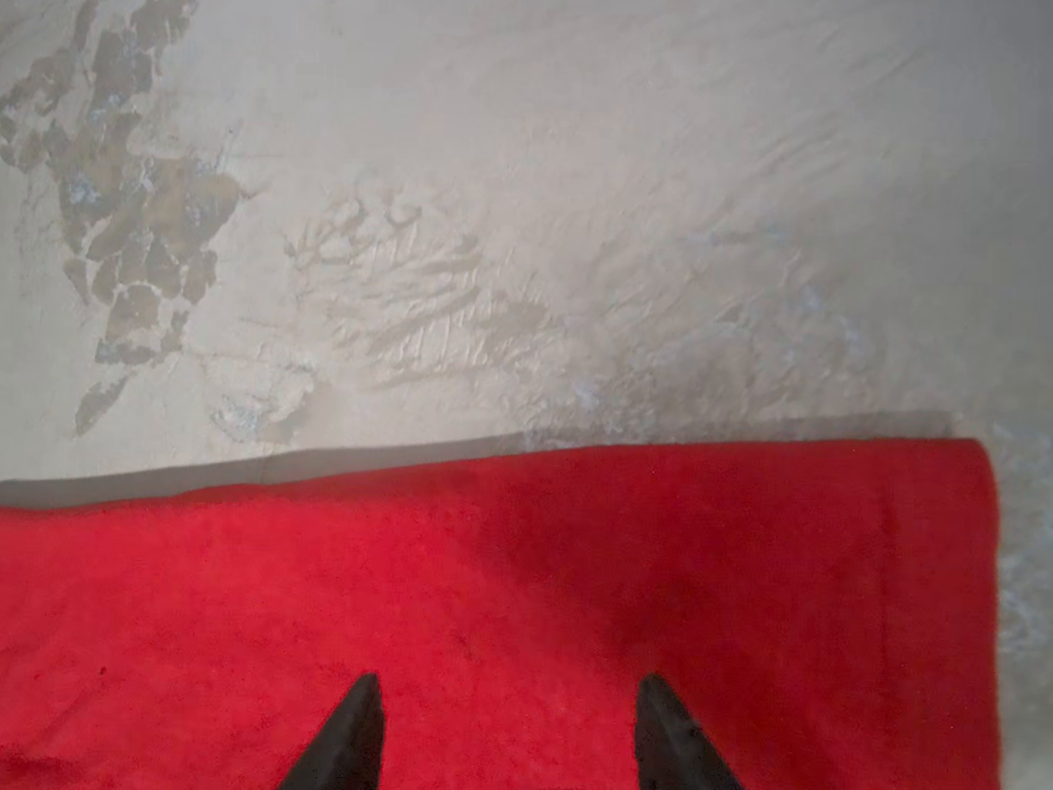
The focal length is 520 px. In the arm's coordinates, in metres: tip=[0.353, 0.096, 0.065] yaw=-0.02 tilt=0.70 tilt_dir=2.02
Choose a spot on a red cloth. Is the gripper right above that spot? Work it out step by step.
Red cloth: pixel (57, 686)
Going straight down, the gripper lands at: (562, 656)
Offset right in the picture: about -0.199 m
Offset up in the picture: about -0.027 m
Picture right, in the arm's axes = (cos(yaw), sin(yaw)) = (cos(-0.02), sin(-0.02)) = (1.000, -0.020)
Picture up, in the arm's axes = (-sin(yaw), cos(yaw)) = (0.020, 1.000)
Move = offset right * picture right + offset up * picture up = -0.199 * (1.000, -0.020) + (-0.027) * (0.020, 1.000) = (-0.200, -0.023) m
Goal = tip + move = (0.353, 0.096) + (-0.200, -0.023) = (0.153, 0.073) m
Length of the move = sqrt((-0.200)^2 + (-0.023)^2) = 0.201 m
Lined up (within 0.02 m)? 0.201 >= 0.02, so no
